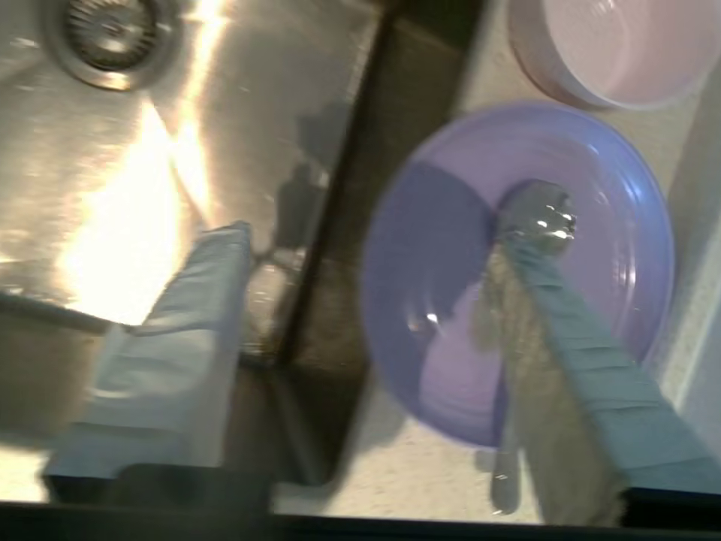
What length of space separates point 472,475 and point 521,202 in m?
0.19

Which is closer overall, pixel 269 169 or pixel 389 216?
pixel 389 216

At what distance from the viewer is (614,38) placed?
0.30m

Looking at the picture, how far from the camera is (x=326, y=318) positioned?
1.369 ft

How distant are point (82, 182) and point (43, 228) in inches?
2.20

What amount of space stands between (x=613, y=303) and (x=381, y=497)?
0.20m

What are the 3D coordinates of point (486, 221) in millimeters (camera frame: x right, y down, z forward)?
(78, -31, 309)

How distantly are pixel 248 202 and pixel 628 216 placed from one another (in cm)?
33.0

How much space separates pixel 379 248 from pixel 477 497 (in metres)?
0.20

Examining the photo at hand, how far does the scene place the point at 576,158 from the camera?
31.3 cm

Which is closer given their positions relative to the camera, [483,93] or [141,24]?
[483,93]

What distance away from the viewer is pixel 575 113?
0.29 metres

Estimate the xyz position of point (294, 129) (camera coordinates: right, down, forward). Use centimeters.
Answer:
(-6.8, -14.4, 49.1)

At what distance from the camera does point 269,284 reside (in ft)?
1.63

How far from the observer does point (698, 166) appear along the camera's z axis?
341mm

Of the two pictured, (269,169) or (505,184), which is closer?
(505,184)

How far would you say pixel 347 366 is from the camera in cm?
34.8

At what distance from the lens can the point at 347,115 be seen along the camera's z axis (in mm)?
506

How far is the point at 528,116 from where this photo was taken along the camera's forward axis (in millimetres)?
290

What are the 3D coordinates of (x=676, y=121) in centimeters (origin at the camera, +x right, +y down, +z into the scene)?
(22.0, -10.4, 35.2)

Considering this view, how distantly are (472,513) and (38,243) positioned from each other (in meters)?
0.43
